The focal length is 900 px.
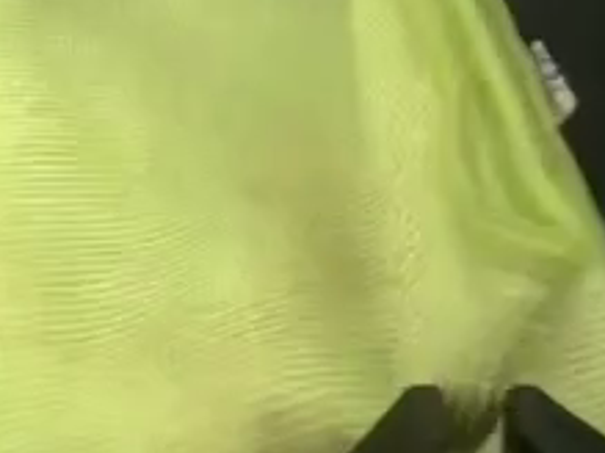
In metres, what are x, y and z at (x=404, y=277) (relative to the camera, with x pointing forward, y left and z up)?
(0.152, -0.018, -0.009)

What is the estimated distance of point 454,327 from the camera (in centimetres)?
14.2

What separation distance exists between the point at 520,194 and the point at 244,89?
0.07m

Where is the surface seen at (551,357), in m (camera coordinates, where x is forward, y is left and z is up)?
(0.146, -0.042, -0.022)

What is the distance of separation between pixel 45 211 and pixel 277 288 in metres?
0.05

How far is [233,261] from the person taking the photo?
157mm

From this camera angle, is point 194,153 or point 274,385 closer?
point 274,385

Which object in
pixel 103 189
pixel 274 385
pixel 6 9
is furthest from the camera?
pixel 6 9

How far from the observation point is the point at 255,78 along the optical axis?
189mm

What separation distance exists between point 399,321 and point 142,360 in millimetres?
43

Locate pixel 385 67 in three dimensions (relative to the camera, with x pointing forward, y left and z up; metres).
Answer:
(0.175, -0.017, 0.031)

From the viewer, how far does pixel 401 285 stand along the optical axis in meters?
0.15

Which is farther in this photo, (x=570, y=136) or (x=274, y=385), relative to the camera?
(x=570, y=136)

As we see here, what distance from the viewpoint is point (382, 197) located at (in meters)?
0.16

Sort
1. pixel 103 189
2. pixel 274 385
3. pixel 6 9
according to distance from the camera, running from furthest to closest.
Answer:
pixel 6 9 > pixel 103 189 > pixel 274 385

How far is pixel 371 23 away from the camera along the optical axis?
0.594 feet

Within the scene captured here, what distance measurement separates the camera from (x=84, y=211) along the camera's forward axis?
0.17m

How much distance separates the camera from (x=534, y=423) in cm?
9.1

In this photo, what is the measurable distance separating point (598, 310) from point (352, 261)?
0.04 m

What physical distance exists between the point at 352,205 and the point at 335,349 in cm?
3.2

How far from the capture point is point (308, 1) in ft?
0.67

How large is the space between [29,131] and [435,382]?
0.307 feet
